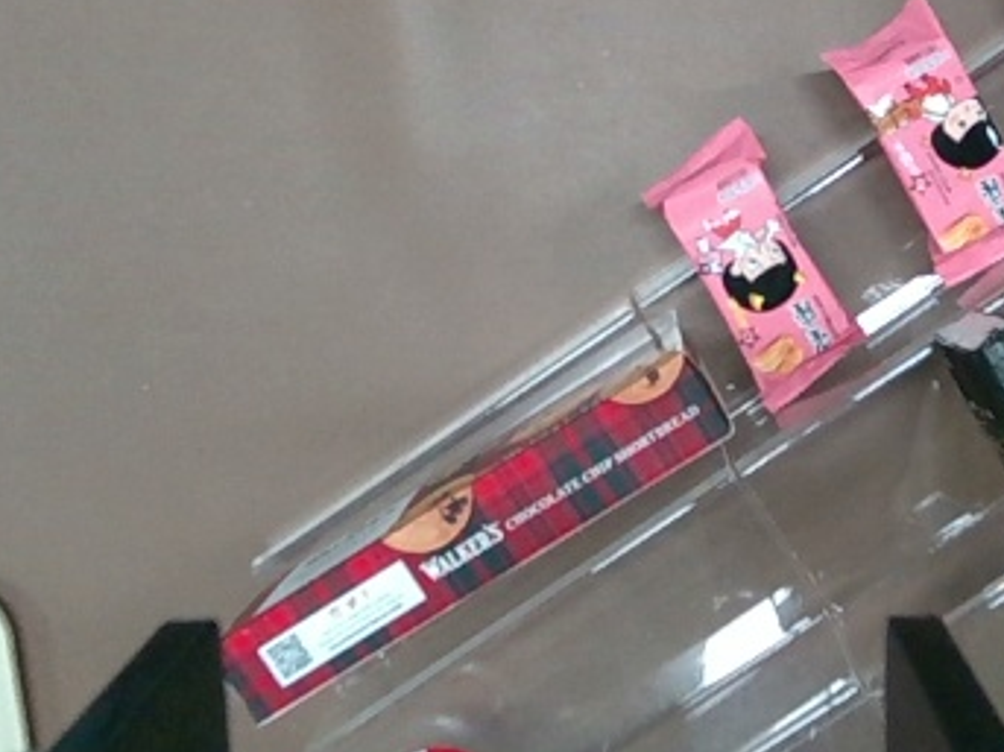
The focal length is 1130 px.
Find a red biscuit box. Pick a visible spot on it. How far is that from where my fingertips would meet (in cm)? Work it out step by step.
Where the fingertips would meet: pixel (565, 629), depth ≈ 15.5 cm
Red biscuit box: pixel (481, 536), depth ≈ 46.8 cm
Forward = object depth - fingertip depth = 46.8 - 15.5 = 31.3 cm
Right of the fingertips ≈ -5.4 cm
Down from the fingertips ≈ 6.9 cm
Distance = sqrt(forward^2 + right^2 + down^2) = sqrt(31.3^2 + (-5.4)^2 + 6.9^2) = 32.5 cm
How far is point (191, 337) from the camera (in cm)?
58.3
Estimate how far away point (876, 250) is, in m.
0.569
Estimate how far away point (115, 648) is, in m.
0.586
